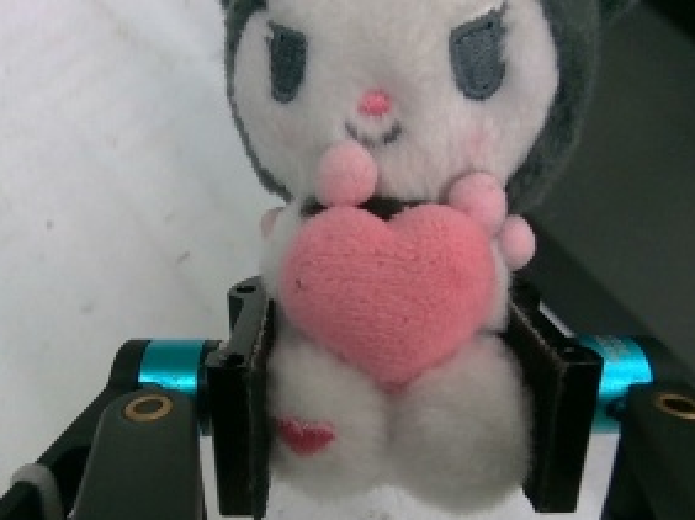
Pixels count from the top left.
the pink heart physical width - 0.031 m
